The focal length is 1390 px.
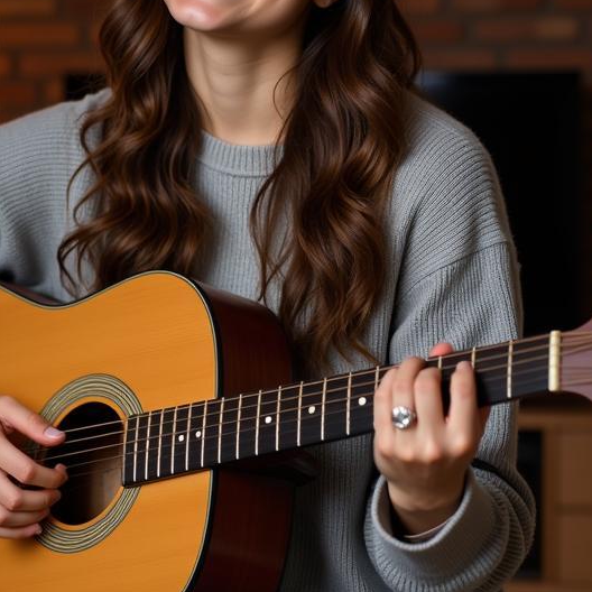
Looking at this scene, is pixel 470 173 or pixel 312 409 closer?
pixel 312 409

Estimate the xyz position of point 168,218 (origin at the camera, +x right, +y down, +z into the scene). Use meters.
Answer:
(-0.14, -0.08, 1.48)

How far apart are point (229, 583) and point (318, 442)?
0.16 m

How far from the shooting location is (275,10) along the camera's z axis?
1454mm

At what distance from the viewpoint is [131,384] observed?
134 cm

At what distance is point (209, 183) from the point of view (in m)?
1.53

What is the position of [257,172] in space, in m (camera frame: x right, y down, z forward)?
(-0.04, -0.14, 1.52)

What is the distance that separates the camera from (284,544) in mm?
1247

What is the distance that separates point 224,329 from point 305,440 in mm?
155

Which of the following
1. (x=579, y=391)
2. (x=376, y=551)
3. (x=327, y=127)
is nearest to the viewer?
(x=579, y=391)

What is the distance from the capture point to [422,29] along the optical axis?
3.66 metres

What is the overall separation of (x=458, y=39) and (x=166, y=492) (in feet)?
8.52

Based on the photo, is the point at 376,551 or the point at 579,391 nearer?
the point at 579,391

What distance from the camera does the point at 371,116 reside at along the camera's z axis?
1.44 m

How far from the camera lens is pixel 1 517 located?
4.31ft

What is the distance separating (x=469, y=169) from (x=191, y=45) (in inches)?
14.6

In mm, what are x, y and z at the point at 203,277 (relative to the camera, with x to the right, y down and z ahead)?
(-100, -20, 1493)

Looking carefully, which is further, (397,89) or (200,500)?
(397,89)

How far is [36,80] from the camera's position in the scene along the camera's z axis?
3870 mm

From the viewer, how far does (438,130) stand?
4.73 feet

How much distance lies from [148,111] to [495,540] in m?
0.64

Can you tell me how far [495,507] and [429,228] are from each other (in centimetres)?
30

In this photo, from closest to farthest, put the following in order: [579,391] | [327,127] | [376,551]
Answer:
1. [579,391]
2. [376,551]
3. [327,127]
